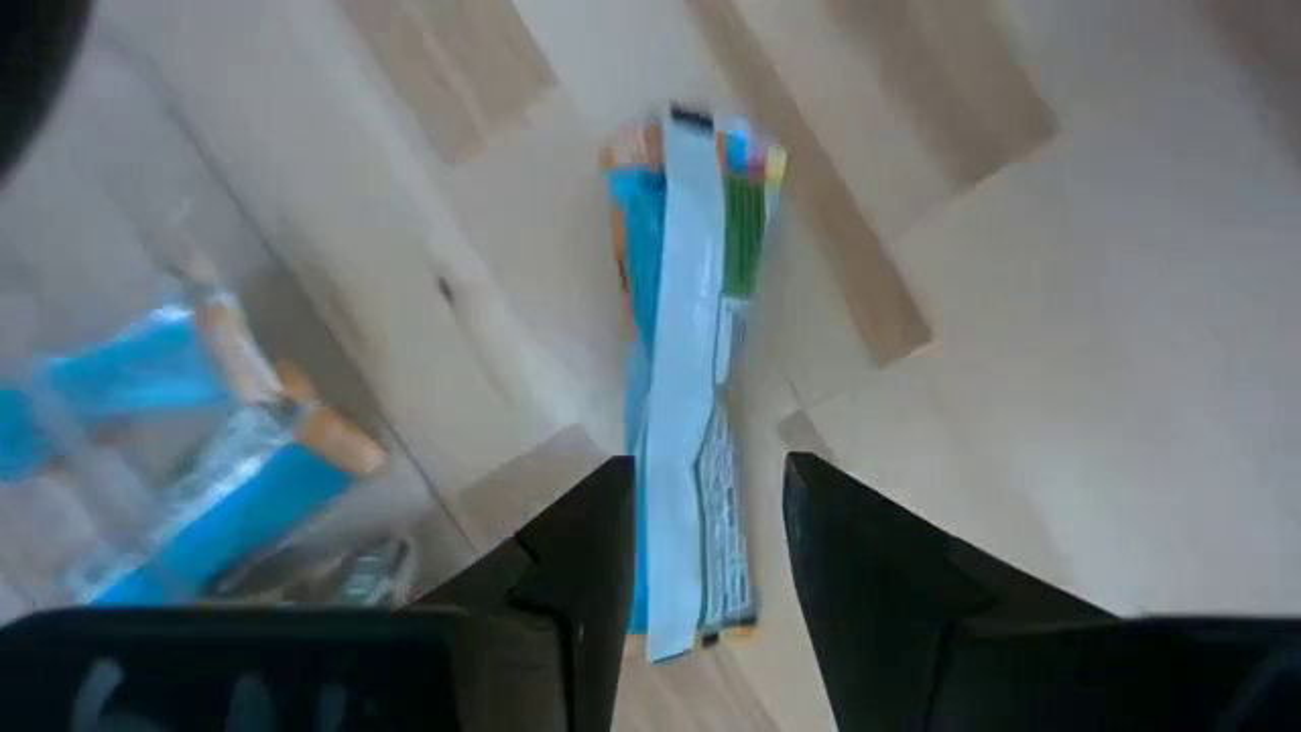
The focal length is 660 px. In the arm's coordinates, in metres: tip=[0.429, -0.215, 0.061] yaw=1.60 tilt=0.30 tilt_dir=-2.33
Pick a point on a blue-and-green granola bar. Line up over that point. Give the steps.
Blue-and-green granola bar: at (690, 387)
Going straight down, the gripper lands at: (747, 416)
Error right in the picture ≈ -0.012 m
Error up in the picture ≈ 0.010 m
Picture right, in the arm's axes = (cos(yaw), sin(yaw)) = (cos(1.60), sin(1.60)) = (-0.029, 1.000)
Picture up, in the arm's axes = (-sin(yaw), cos(yaw)) = (-1.000, -0.029)
Move = error right · picture right + error up · picture up = -0.012 · (-0.029, 1.000) + 0.010 · (-1.000, -0.029) = (-0.010, -0.012) m
Goal = tip + move = (0.429, -0.215) + (-0.010, -0.012) = (0.419, -0.227) m
Length of the move = √((-0.010)² + (-0.012)²) = 0.016 m
Already lined up (within 0.02 m)? 0.016 < 0.02, so yes
